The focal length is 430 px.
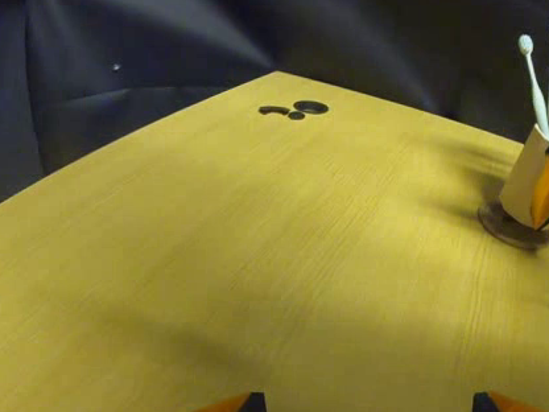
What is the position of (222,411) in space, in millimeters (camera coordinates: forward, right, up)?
(135, -23, -82)

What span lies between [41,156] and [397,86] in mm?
632

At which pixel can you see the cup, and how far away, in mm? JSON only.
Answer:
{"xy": [524, 180], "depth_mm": 367}

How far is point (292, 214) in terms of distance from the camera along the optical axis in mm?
407

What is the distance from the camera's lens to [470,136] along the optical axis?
2.045 feet

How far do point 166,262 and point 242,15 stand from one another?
1.740 ft

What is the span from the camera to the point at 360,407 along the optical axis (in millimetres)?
231

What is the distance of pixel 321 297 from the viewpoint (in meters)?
0.32

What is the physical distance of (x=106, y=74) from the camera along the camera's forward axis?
0.67 metres

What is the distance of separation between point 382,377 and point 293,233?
0.565ft

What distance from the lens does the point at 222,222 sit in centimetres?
38.7

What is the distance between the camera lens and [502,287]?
1.083ft

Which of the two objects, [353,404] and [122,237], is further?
[122,237]

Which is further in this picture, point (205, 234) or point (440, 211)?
point (440, 211)

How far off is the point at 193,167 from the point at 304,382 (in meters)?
0.30

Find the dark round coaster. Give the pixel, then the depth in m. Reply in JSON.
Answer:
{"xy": [508, 230], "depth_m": 0.399}

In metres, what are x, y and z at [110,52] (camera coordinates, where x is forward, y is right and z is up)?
(0.654, -0.298, 0.295)

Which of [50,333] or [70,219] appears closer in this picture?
[50,333]

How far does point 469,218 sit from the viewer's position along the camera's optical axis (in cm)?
42.4
